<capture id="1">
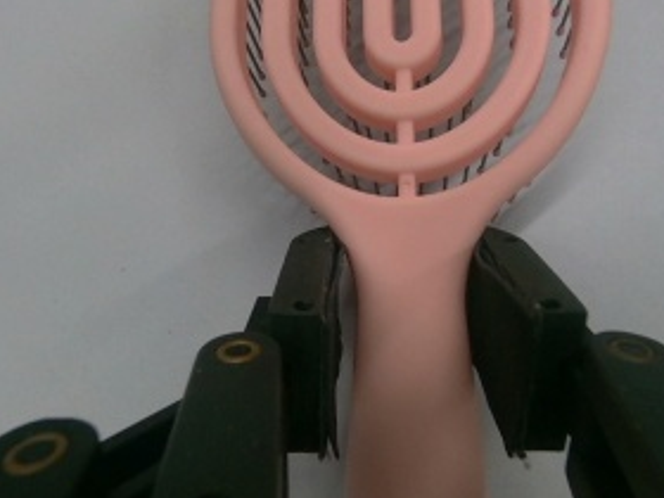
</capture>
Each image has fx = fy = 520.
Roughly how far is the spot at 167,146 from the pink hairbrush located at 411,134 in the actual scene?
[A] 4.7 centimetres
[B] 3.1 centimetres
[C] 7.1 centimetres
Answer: [C]
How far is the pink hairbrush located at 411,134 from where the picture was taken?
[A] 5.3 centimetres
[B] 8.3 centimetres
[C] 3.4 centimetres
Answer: [B]
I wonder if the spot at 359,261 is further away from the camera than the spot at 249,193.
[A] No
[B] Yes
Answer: [A]
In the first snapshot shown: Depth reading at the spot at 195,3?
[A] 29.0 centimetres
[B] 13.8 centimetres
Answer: [B]
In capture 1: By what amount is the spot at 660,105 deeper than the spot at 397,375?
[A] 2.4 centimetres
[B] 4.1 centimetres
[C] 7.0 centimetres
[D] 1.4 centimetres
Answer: [B]
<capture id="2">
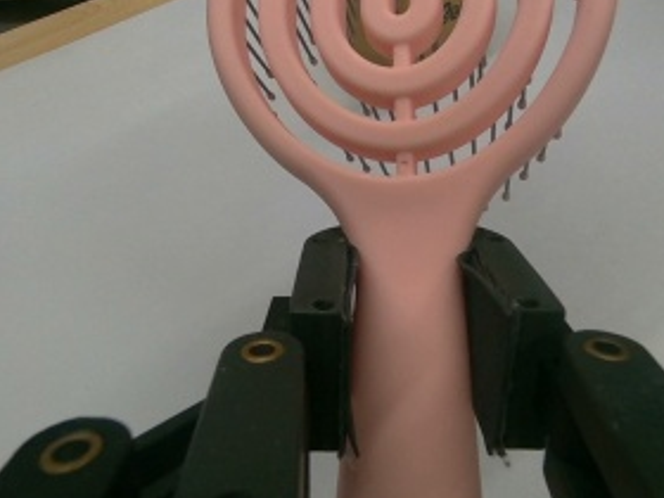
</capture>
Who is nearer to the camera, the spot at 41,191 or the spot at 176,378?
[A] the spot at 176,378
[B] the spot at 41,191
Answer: [A]
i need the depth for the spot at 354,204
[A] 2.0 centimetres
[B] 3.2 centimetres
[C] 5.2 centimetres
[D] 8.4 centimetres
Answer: [D]
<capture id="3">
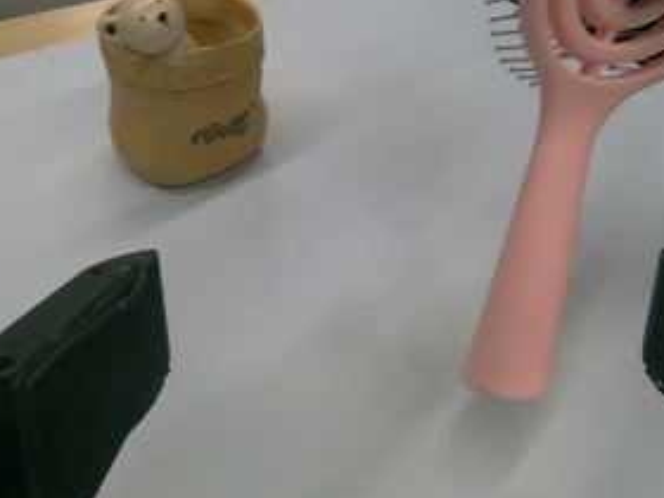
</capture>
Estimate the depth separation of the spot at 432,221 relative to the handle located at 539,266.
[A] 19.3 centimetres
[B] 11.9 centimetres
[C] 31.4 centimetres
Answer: [B]
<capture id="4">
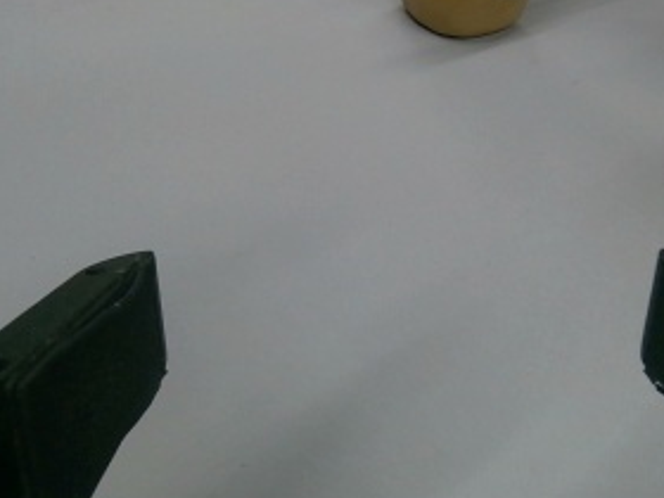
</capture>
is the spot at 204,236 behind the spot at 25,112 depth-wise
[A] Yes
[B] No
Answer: [B]
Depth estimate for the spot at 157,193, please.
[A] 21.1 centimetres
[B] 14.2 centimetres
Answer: [A]
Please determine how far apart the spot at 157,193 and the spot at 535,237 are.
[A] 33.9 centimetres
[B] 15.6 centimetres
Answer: [B]
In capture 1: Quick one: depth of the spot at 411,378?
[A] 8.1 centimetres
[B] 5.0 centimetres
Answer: [A]
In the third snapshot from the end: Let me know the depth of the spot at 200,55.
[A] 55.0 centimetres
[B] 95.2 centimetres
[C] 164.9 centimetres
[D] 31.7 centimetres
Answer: [D]
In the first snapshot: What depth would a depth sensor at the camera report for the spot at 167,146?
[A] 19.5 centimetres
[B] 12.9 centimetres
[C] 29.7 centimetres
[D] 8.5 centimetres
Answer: [B]
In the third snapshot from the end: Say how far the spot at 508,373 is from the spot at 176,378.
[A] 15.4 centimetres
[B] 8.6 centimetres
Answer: [A]
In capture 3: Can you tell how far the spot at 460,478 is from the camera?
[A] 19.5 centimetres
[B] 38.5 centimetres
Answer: [A]
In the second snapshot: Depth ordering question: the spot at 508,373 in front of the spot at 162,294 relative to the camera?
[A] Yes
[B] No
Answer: [A]
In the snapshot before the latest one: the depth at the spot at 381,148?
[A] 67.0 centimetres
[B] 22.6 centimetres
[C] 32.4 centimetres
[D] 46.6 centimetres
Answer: [C]
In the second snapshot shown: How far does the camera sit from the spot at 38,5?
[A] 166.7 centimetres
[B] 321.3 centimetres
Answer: [A]
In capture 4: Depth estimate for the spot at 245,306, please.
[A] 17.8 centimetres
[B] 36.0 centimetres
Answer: [A]
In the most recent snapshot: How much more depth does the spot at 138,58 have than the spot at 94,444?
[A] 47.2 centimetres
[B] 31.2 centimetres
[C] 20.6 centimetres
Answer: [C]
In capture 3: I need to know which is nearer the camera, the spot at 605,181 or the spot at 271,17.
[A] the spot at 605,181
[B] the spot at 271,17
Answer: [A]
